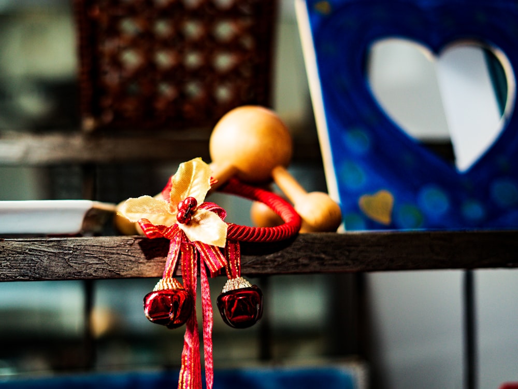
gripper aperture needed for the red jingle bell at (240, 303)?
Roughly 1.0 inches
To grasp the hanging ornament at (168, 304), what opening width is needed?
Roughly 1.1 inches
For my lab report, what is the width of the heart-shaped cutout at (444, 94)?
Roughly 3.5 inches
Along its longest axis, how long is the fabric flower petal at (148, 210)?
Roughly 1.2 inches
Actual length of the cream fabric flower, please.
Roughly 2.2 inches
